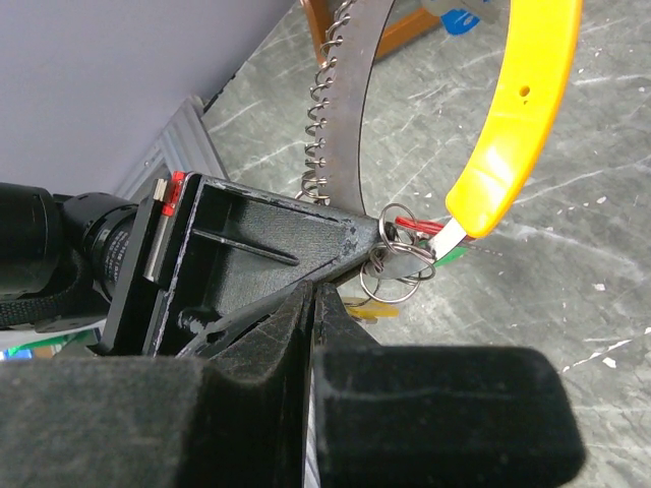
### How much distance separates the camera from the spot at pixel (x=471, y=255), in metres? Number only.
0.374

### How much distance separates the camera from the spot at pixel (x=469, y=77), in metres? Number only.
0.382

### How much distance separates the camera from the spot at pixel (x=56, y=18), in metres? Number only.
0.435

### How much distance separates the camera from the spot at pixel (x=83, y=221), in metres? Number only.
0.217

